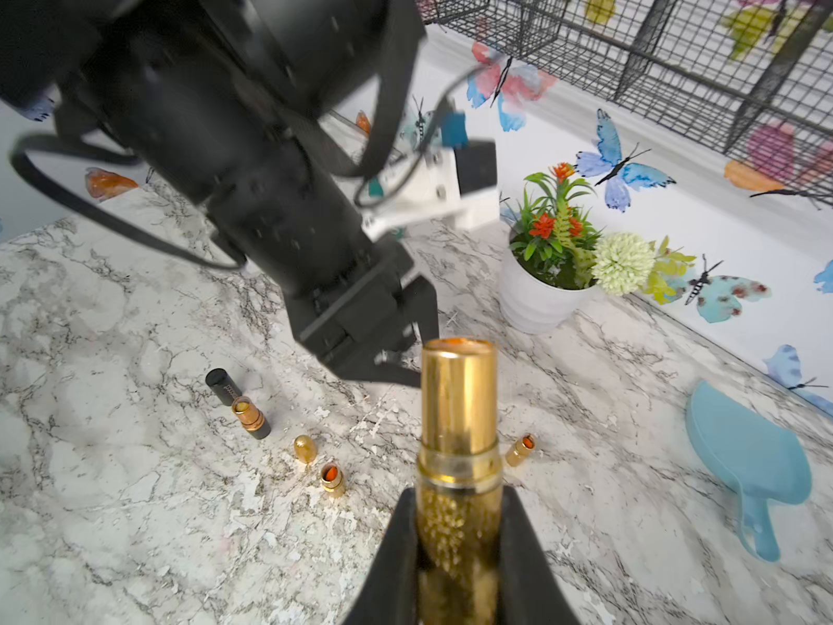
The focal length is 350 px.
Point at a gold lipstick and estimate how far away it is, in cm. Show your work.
Position in the image: (458, 485)
Opposite edges: (416, 481), (501, 481)
Size in pixels = 501 - 416 = 85 px
Physical size ~ 1.8 cm
Depth = focal length * physical size / size in pixels = 350 * 1.8 / 85 = 7.4 cm
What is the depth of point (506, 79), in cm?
53.9
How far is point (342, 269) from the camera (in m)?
0.171
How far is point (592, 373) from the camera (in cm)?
47.9
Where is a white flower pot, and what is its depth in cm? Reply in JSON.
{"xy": [538, 304], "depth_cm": 42.6}
